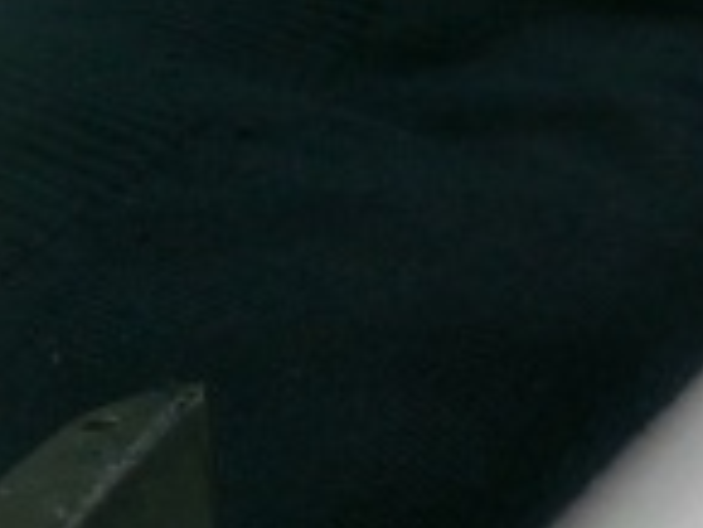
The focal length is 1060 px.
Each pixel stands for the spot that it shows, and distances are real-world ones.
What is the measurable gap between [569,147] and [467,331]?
47 millimetres

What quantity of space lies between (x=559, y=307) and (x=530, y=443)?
0.071 feet

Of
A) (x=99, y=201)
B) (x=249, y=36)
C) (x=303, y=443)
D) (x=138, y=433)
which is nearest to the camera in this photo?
(x=138, y=433)

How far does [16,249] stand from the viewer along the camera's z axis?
0.548ft

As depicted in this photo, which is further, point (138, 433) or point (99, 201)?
point (99, 201)

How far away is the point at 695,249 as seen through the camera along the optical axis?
168 millimetres

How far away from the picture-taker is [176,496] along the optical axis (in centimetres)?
8.9

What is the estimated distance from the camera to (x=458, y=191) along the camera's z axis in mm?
172

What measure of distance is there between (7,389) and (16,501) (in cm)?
7.8

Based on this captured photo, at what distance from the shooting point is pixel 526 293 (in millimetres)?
156

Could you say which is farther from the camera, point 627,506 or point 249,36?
point 249,36

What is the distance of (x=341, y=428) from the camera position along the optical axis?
0.143 metres

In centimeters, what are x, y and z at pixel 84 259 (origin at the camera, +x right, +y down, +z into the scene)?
(-3.8, 0.0, 16.5)

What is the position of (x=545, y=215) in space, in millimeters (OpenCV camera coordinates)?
(31, -8, 167)

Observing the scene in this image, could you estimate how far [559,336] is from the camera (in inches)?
6.03

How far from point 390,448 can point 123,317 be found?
43mm

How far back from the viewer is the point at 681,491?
157 millimetres

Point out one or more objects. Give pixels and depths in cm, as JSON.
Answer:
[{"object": "dark ribbed knit", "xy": [303, 239], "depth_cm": 16.5}]
